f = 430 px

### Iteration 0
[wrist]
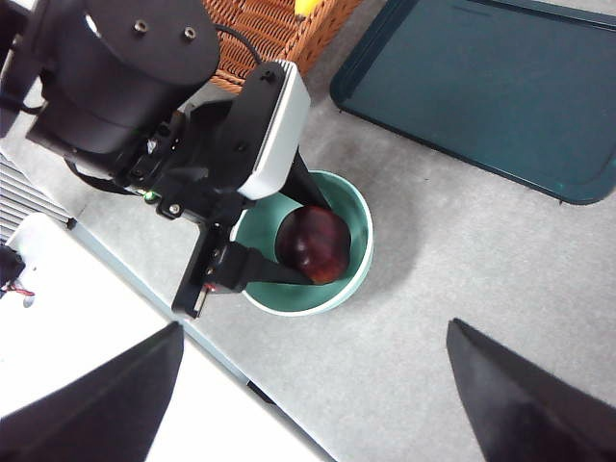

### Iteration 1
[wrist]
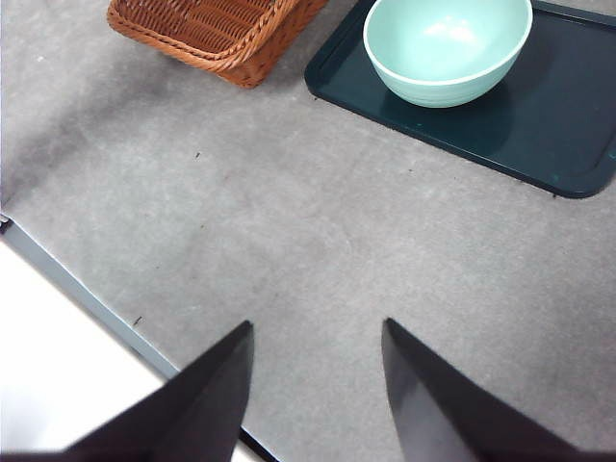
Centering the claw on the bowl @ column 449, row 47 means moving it 0.114 metres right and 0.083 metres up.
